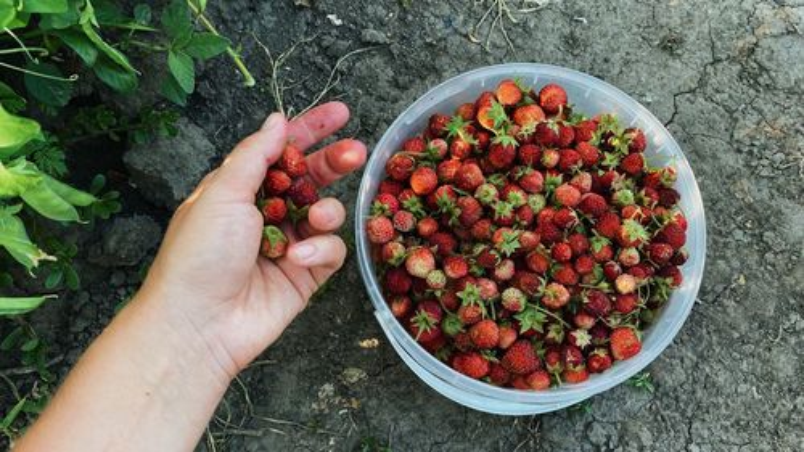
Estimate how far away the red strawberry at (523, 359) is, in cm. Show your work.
Edge pixels: (501, 359), (540, 359)
Real span ~ 2.0 cm
Span in pixels = 540 - 501 = 39 px
Focal length ~ 540 px
Distance from the camera = focal length * real span / span in pixels = 540 * 2.0 / 39 = 27.7 cm
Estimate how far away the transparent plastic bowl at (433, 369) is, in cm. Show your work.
Edge pixels: (529, 62), (529, 414)
Real span ~ 20.2 cm
Span in pixels = 414 - 62 = 352 px
Distance from the camera = focal length * real span / span in pixels = 540 * 20.2 / 352 = 31.0 cm
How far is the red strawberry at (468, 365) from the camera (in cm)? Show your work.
Edge pixels: (453, 357), (489, 372)
Real span ~ 2.0 cm
Span in pixels = sqrt((489 - 453)**2 + (372 - 357)**2) = 39 px
Distance from the camera = focal length * real span / span in pixels = 540 * 2.0 / 39 = 27.7 cm
